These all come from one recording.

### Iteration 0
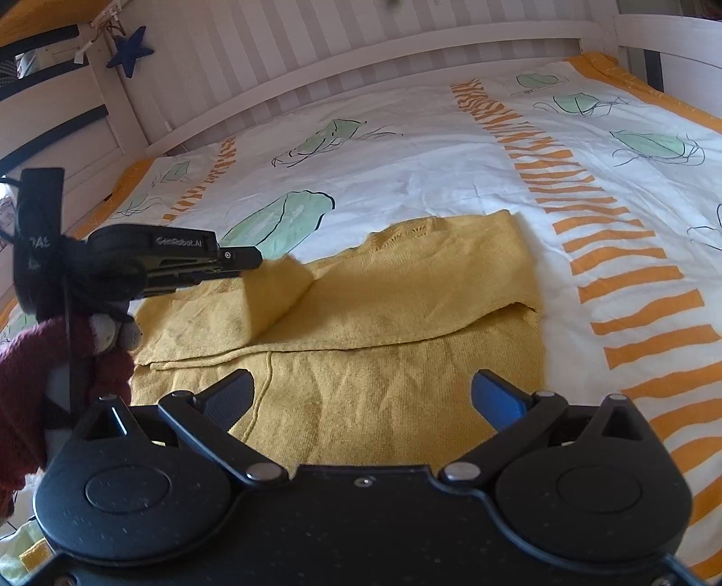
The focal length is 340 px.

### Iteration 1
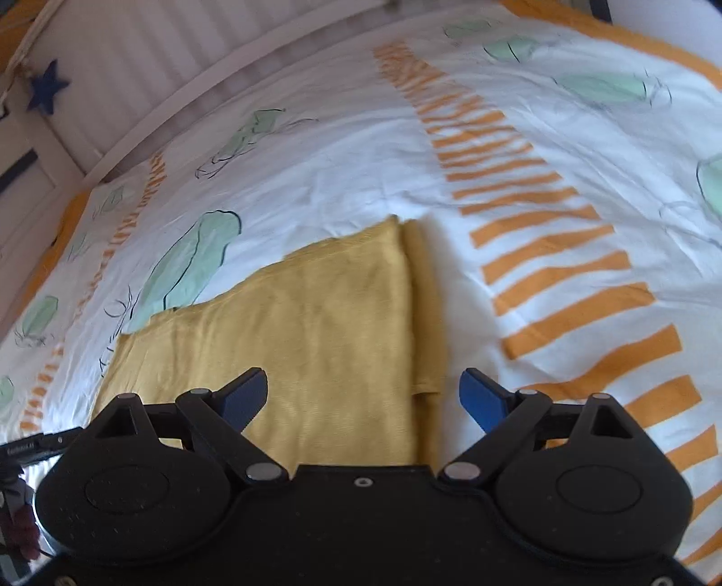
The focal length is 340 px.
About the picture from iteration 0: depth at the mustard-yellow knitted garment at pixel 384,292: 27.6 cm
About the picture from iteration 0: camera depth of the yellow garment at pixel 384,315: 25.7 cm
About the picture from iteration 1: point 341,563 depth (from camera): 3.7 cm
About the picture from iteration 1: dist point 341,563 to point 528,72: 58.1 cm
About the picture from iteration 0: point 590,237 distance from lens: 23.8 cm
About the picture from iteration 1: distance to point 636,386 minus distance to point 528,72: -27.3 cm
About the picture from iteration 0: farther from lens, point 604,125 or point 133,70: point 133,70
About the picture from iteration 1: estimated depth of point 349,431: 17.6 cm
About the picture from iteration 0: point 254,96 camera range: 103.5 cm
